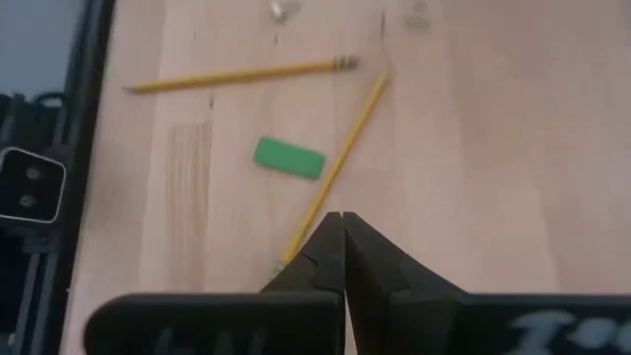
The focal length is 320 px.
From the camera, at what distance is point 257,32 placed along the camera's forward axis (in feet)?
0.875

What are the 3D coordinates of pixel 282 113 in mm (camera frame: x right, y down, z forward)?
(-25, -47, 246)

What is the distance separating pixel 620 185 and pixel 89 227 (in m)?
0.381

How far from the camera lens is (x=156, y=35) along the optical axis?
271mm

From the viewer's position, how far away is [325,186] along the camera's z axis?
0.228m

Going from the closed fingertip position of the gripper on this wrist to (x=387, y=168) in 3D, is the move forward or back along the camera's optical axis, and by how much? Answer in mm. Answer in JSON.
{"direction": "forward", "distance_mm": 123}

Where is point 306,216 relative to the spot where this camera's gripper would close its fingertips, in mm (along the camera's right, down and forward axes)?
(-17, 10, 114)

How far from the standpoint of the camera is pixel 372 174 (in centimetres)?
23.1

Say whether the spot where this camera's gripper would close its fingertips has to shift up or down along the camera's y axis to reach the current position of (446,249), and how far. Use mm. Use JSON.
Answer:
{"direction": "down", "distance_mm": 32}

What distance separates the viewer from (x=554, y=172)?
8.92 inches

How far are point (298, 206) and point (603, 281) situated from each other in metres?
0.207

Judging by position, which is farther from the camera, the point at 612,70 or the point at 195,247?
the point at 612,70

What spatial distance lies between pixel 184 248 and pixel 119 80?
0.152 metres

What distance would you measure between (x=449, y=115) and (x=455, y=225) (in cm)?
8.2

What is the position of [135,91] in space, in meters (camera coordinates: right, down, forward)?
(-0.146, -0.068, 0.258)

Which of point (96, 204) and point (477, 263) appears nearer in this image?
point (477, 263)

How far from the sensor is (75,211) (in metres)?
0.230

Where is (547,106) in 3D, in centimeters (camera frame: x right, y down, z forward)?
(17.6, -5.1, 23.9)

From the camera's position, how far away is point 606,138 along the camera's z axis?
231 millimetres

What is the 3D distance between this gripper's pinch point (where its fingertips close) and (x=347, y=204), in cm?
11.8

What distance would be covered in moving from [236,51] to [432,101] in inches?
6.39

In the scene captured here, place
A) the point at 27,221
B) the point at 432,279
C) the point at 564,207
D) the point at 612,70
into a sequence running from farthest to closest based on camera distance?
the point at 612,70, the point at 564,207, the point at 27,221, the point at 432,279

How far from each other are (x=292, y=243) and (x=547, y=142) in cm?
20.0

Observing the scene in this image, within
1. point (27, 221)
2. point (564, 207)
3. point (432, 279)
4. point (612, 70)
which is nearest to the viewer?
point (432, 279)

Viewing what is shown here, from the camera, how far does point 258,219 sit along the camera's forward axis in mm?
227

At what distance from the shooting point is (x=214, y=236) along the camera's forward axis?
225mm
